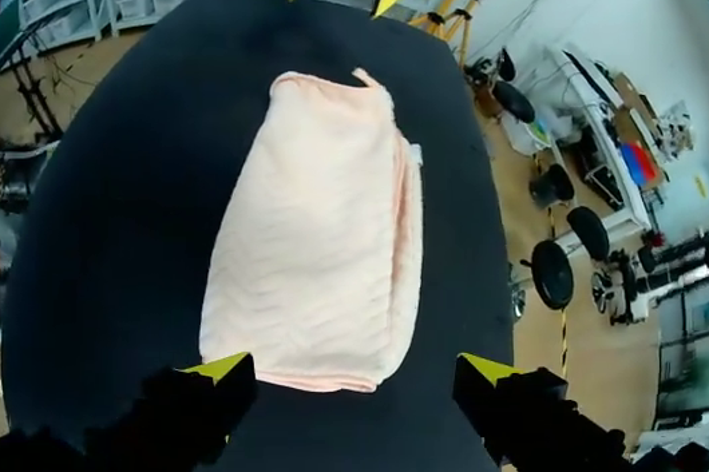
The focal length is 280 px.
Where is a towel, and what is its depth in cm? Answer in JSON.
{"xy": [315, 280], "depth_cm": 26.7}
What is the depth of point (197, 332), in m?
0.23
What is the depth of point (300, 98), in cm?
28.9
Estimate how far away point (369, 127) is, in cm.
31.5
